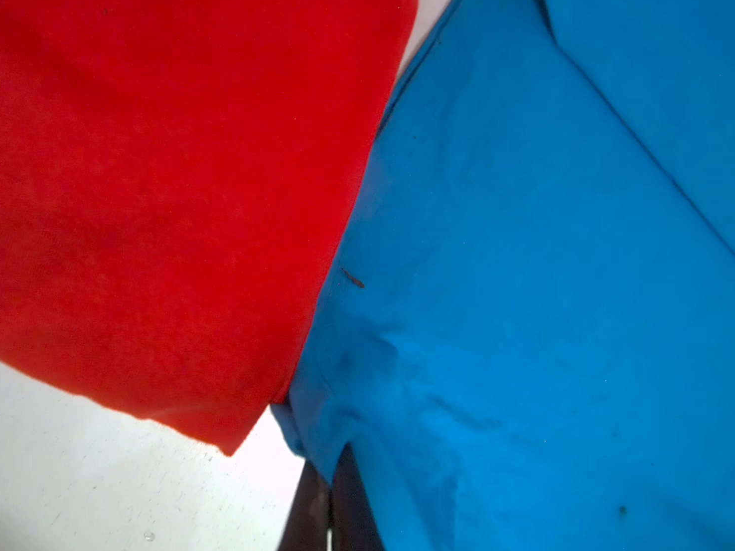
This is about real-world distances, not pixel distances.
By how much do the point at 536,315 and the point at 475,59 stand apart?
0.131 meters

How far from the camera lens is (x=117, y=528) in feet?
0.494

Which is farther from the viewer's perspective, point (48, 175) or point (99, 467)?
point (99, 467)

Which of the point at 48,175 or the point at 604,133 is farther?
the point at 604,133

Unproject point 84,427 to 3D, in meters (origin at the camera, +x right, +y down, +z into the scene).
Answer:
(-0.134, 0.068, 0.144)

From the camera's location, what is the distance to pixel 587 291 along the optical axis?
0.205 metres

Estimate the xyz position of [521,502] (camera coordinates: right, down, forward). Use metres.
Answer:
(0.085, 0.119, 0.202)

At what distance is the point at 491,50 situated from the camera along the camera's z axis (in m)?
0.182

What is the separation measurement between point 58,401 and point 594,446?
0.935 feet

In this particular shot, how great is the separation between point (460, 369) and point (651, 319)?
0.121 m

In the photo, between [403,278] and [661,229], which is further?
[661,229]

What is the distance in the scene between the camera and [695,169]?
0.217 m

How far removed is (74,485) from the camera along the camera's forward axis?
0.473 ft

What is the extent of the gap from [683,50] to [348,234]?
214mm

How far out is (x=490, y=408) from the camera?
193mm

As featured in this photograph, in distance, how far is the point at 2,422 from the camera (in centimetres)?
13.4

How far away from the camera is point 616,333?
21.2cm

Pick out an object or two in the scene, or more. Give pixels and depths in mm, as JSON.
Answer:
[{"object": "plain bright blue cloth t-shirt", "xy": [544, 287], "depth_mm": 198}]
